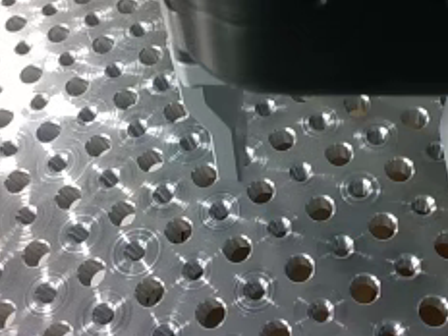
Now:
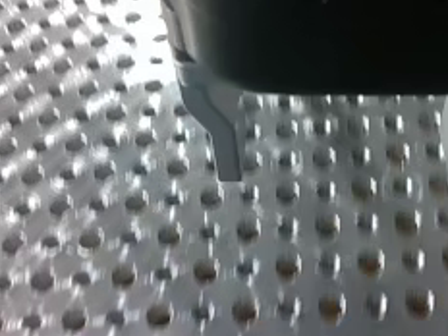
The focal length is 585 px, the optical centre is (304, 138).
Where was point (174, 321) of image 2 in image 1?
out of view
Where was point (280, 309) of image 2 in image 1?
out of view
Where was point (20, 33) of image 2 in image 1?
out of view
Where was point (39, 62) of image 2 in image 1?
out of view
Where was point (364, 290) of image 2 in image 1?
out of view
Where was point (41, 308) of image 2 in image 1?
out of view
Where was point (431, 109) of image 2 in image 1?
out of view
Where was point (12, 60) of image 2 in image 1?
out of view
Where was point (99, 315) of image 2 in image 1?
out of view
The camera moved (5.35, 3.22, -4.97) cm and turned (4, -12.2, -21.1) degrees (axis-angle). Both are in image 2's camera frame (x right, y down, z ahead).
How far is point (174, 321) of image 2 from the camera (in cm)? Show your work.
Same point in image 1: out of view, so can't triangulate
Depth by eye ≈ 19.5 cm
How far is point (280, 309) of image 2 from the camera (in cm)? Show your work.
Same point in image 1: out of view, so can't triangulate
Depth by eye ≈ 19.5 cm
